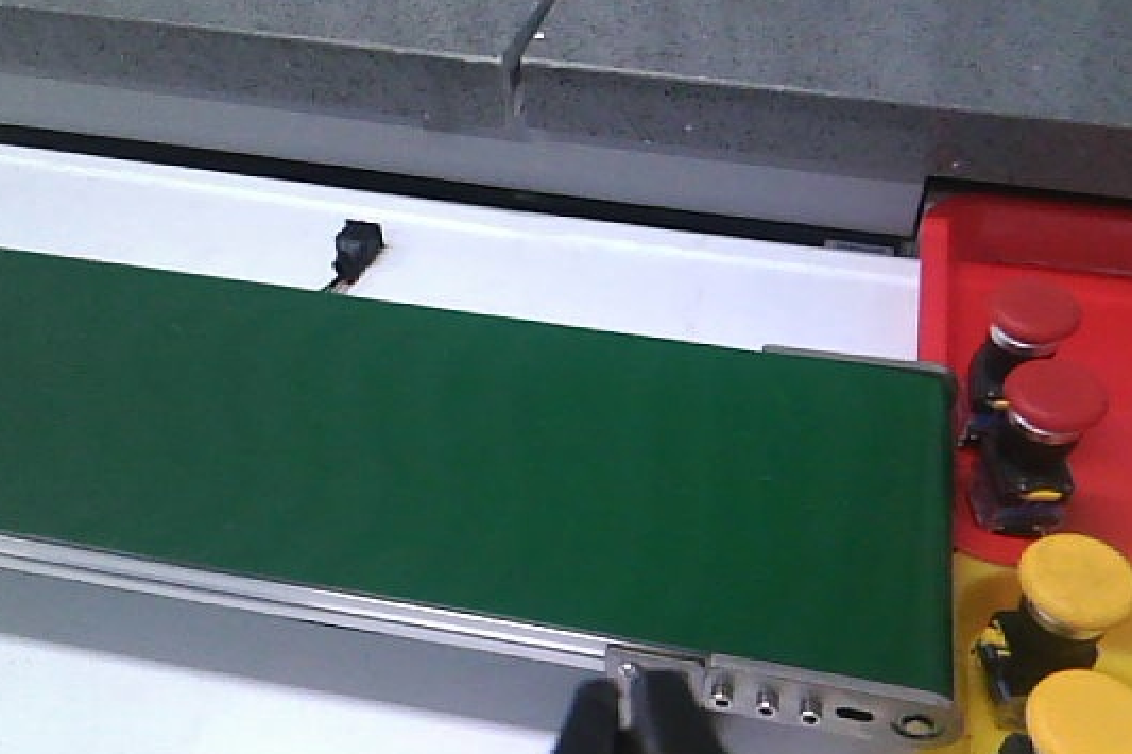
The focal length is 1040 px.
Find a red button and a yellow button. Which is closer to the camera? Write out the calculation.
Red button: at (1052, 396), depth ≈ 40.3 cm
Yellow button: at (1090, 729), depth ≈ 30.9 cm
Depths: 30.9 < 40.3
Closer: yellow button
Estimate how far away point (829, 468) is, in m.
0.391
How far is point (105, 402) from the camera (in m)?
0.415
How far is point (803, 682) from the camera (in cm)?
33.0
